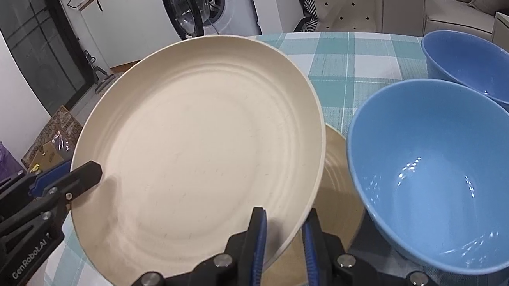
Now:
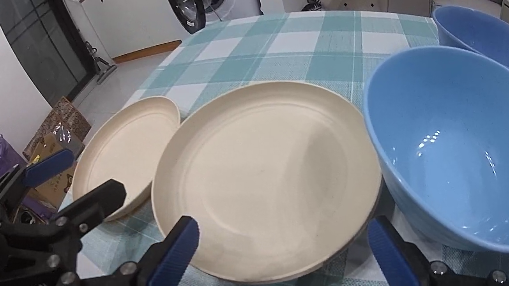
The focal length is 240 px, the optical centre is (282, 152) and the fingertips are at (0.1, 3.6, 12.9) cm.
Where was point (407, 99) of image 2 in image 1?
[390, 132]
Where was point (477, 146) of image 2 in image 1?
[458, 171]
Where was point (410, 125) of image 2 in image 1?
[394, 154]
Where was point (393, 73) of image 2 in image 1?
[379, 108]
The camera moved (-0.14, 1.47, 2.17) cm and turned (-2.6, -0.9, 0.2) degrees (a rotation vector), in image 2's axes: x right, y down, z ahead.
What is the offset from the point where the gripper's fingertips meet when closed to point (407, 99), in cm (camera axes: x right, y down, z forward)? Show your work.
In image 1: (390, 132)
Lens distortion: too large to triangulate
Estimated depth ≈ 16.7 cm
Right of the camera ≈ 9.8 cm
Down from the camera ≈ -4.2 cm
From the fingertips = (right, down, depth) - fingertips = (9.8, -4.2, 16.7) - (0.1, 3.6, 12.9) = (9.7, -7.8, 3.8) cm
Would the fingertips close on that exact spot? no
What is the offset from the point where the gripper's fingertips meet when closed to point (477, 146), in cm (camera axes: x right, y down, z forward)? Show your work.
In image 1: (458, 171)
Lens distortion: too large to triangulate
Estimated depth ≈ 16.5 cm
Right of the camera ≈ 17.7 cm
Down from the camera ≈ -0.5 cm
From the fingertips = (right, down, depth) - fingertips = (17.7, -0.5, 16.5) - (0.1, 3.6, 12.9) = (17.6, -4.1, 3.6) cm
Would the fingertips close on that exact spot? no
